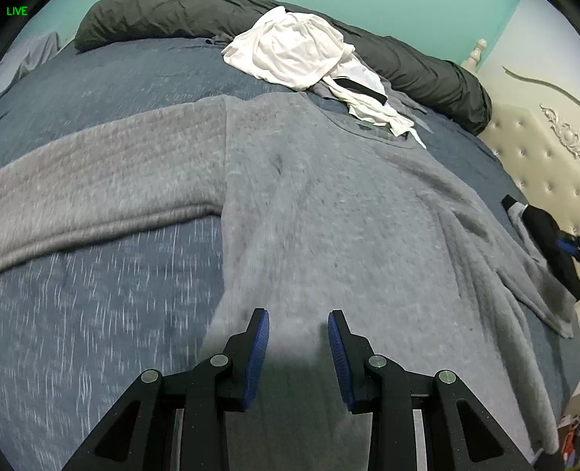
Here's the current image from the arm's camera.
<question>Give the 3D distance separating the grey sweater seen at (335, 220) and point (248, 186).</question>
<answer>approximately 7.4 centimetres</answer>
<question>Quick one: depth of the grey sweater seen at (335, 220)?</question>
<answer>approximately 19.2 centimetres</answer>
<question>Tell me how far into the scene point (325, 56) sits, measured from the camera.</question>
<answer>approximately 41.1 centimetres</answer>
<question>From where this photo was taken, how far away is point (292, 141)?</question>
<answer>approximately 22.8 centimetres</answer>
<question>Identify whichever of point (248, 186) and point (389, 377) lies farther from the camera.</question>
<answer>point (248, 186)</answer>
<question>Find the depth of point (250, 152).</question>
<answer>approximately 19.6 centimetres</answer>
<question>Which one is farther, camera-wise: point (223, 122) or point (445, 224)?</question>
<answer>point (445, 224)</answer>
